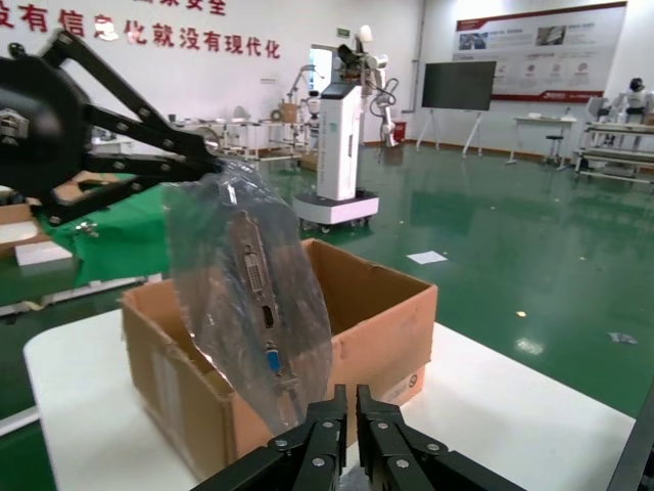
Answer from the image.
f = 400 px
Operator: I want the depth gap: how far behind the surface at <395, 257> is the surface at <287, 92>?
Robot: About 12.9ft.
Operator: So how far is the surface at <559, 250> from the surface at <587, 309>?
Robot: My estimate is 3.3ft.
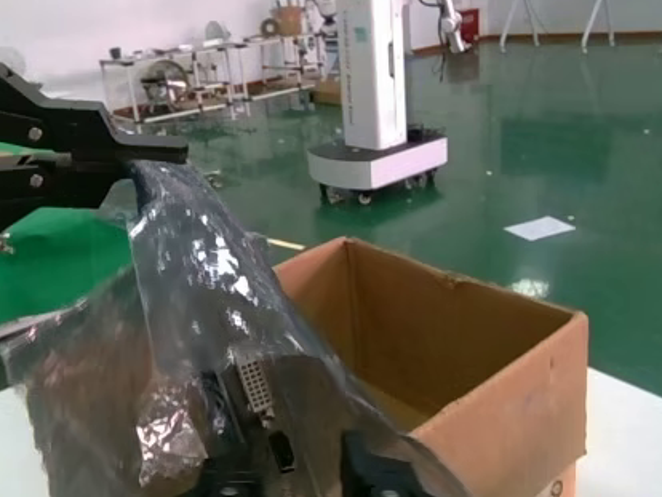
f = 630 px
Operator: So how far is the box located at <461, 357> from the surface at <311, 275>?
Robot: My estimate is 0.5ft.
